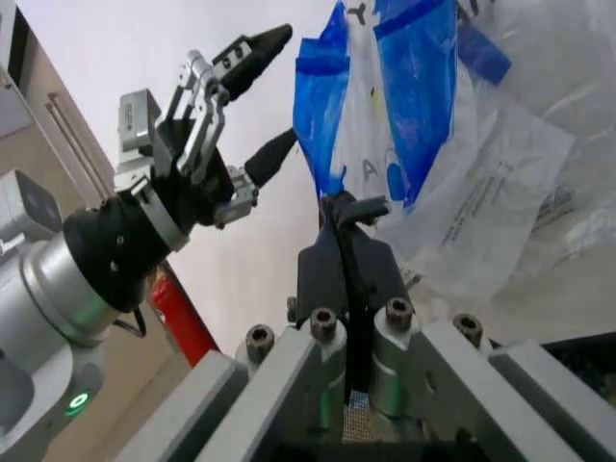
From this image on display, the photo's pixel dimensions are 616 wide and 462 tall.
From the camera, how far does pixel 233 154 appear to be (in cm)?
63.3

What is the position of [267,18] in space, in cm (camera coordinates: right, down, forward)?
(-6.3, -25.7, 49.6)

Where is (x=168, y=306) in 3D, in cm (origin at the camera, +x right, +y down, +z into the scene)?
(-40.3, 16.2, 90.9)

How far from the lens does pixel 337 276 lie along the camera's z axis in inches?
4.25

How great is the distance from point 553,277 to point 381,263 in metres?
0.46

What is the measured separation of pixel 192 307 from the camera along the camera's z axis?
0.92 metres

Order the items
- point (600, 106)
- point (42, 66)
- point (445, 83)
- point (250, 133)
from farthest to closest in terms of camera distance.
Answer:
point (42, 66) > point (250, 133) > point (600, 106) > point (445, 83)

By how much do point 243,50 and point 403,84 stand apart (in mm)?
110

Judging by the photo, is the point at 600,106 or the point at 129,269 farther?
the point at 600,106

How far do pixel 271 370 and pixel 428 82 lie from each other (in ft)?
0.63

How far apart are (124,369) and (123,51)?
5.692ft

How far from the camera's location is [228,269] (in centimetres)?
77.4

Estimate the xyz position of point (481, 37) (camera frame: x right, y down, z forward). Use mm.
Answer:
(196, -164, 344)

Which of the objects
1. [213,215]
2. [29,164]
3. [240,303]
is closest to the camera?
[213,215]

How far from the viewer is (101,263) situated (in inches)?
8.36

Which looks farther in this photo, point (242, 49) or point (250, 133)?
point (250, 133)

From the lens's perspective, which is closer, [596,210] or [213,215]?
[213,215]

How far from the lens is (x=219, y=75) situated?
20.6cm

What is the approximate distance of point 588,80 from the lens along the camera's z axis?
0.33 meters

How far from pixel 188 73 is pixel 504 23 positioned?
0.34 m

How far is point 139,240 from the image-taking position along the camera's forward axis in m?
0.22

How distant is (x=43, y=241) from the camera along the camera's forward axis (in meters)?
0.22

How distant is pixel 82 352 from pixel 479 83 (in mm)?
428
